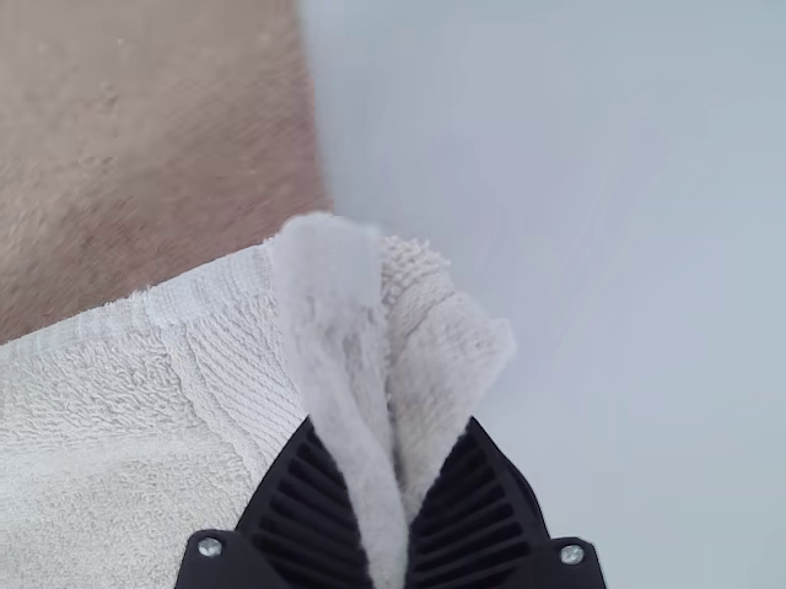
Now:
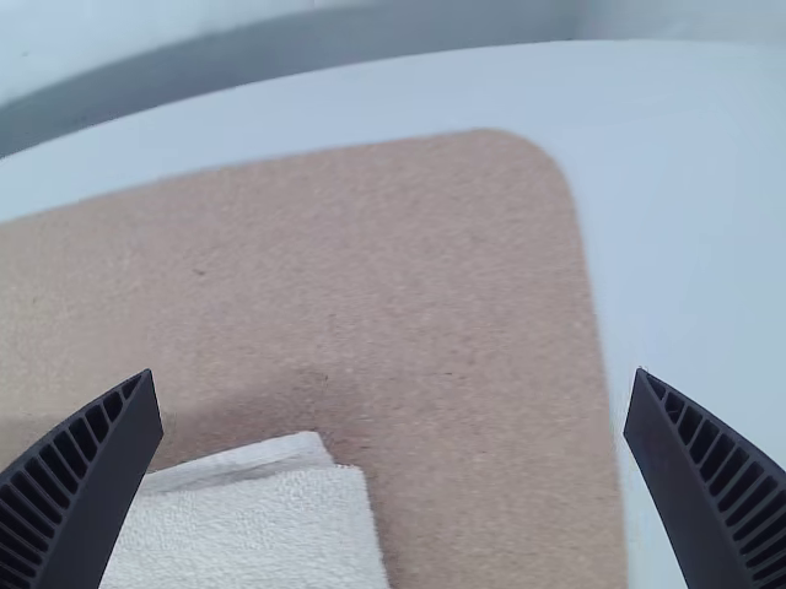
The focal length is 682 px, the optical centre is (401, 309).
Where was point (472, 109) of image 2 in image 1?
out of view
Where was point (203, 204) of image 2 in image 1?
out of view
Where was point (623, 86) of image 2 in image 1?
out of view
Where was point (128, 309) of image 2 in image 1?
out of view
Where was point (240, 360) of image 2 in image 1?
out of view
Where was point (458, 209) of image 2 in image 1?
out of view
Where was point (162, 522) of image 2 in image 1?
out of view
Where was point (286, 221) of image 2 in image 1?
out of view
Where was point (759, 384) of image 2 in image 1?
[602, 107]
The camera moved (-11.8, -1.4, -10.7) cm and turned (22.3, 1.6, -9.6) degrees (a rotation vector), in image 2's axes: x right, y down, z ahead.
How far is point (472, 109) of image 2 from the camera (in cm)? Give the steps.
In image 1: out of view, so can't triangulate
Depth ≈ 33.8 cm
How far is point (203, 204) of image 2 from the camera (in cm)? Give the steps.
In image 1: out of view, so can't triangulate
Depth ≈ 33.0 cm
